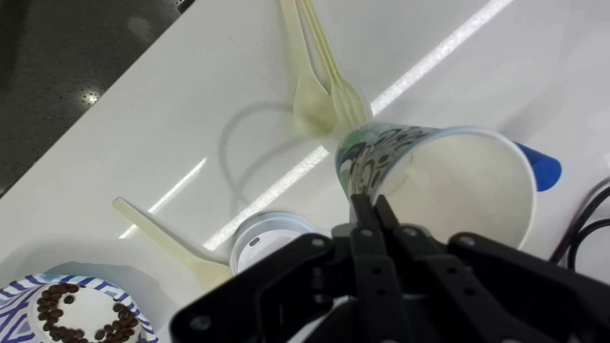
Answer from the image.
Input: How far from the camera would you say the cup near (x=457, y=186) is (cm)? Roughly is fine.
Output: 21cm
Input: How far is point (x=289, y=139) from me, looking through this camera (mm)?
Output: 312mm
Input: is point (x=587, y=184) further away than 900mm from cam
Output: nope
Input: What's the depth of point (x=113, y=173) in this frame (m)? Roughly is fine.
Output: 0.31m
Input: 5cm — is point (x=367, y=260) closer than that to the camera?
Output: nope
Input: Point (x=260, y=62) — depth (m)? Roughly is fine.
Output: 0.29m
